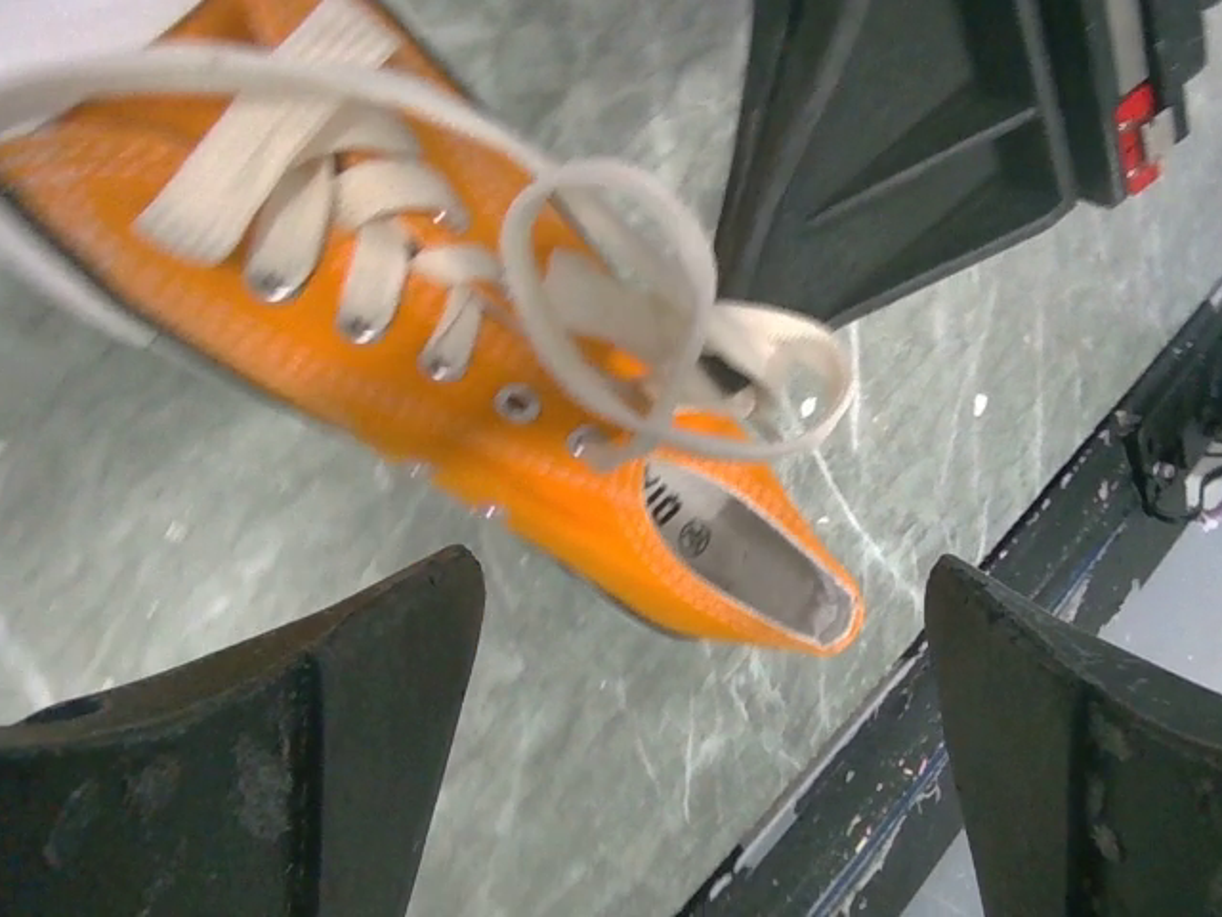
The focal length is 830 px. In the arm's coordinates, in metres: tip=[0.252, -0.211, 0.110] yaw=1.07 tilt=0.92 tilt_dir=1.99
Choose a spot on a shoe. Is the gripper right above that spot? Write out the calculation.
Shoe: pixel (239, 176)
Spot straight below the gripper: (568, 503)
Offset right in the picture ≈ -0.061 m
Offset up in the picture ≈ 0.066 m
Picture right, in the arm's axes = (cos(yaw), sin(yaw)) = (cos(1.07), sin(1.07)) = (0.480, 0.877)
Picture up, in the arm's axes = (-sin(yaw), cos(yaw)) = (-0.877, 0.480)
Move = offset right × picture right + offset up × picture up = -0.061 × (0.480, 0.877) + 0.066 × (-0.877, 0.480) = (-0.087, -0.022) m
New position = tip + move = (0.252, -0.211) + (-0.087, -0.022) = (0.165, -0.233) m
Length of the move = √((-0.087)² + (-0.022)²) = 0.090 m
Lined up (within 0.02 m)? 0.090 ≥ 0.02, so no
